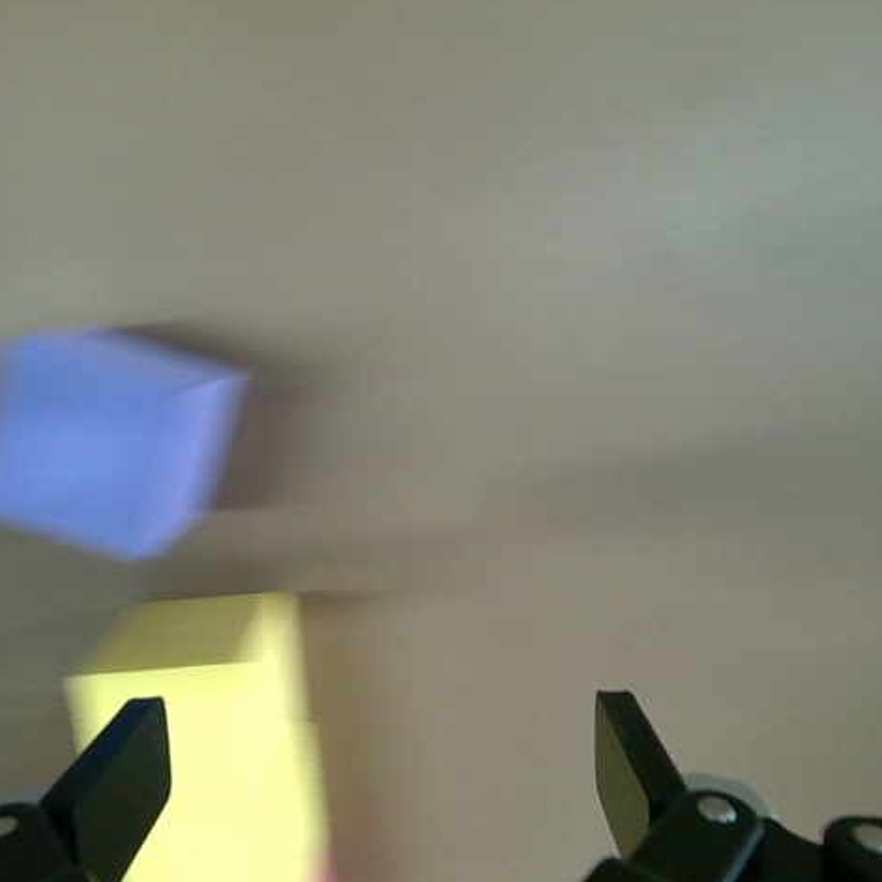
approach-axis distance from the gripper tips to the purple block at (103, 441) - 7.7 cm
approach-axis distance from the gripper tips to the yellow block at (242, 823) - 8.6 cm
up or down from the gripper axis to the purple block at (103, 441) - Up
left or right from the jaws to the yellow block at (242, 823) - Left
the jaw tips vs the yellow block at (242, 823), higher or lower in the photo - Higher
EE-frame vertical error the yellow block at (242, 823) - Down by 8.8 cm
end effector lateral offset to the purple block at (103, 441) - Left by 9.5 cm
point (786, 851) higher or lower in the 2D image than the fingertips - Lower
